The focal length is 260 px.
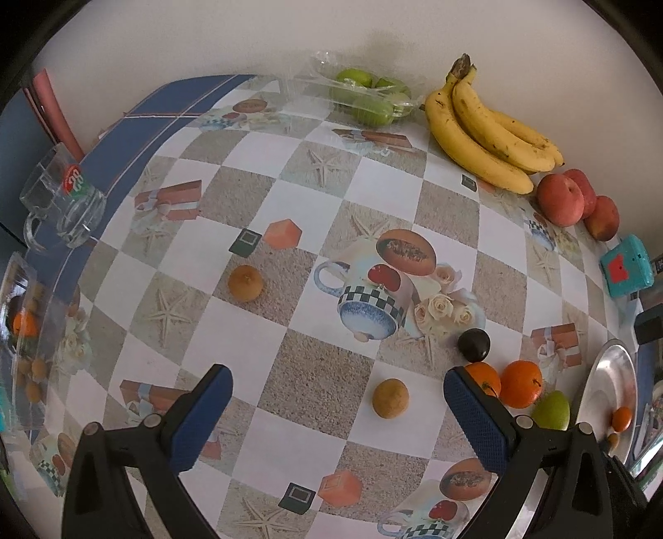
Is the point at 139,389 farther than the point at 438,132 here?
No

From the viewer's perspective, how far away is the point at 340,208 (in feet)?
0.71

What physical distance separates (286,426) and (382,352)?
0.09 meters

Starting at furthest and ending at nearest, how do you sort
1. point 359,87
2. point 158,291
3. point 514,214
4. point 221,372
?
point 514,214 → point 359,87 → point 158,291 → point 221,372

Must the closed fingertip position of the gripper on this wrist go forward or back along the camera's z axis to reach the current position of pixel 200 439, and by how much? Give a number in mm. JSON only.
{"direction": "back", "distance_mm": 60}

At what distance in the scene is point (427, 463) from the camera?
0.15 m

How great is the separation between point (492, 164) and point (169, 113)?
484 mm

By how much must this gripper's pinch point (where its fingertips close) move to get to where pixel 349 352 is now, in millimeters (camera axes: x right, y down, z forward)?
(10, 9, 47)

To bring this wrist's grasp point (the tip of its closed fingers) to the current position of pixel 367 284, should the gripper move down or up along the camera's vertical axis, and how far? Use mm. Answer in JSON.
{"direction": "up", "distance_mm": 41}

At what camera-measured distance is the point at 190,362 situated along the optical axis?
0.16 metres

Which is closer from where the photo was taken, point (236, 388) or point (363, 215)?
point (236, 388)

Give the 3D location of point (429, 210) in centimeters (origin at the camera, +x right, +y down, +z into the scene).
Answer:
(8.9, -7.7, 22.2)

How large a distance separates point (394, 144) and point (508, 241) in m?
0.17

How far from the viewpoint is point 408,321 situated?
7.40 inches

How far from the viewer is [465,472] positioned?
14.8 cm

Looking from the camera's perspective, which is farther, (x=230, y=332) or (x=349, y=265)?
(x=349, y=265)

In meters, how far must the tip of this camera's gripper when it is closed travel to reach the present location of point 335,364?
0.05

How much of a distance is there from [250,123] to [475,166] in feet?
0.90

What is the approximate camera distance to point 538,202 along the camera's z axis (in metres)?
0.25

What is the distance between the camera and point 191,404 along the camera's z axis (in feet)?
0.24

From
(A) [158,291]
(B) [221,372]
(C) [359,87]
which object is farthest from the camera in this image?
(C) [359,87]

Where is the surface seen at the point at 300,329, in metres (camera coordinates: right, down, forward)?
(-0.026, 0.027, 0.181)

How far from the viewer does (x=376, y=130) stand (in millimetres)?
267

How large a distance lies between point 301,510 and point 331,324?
0.474 feet

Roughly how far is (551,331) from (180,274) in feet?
1.18

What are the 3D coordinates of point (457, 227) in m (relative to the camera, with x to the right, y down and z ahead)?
(0.116, -0.062, 0.219)

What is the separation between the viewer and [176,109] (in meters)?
0.28
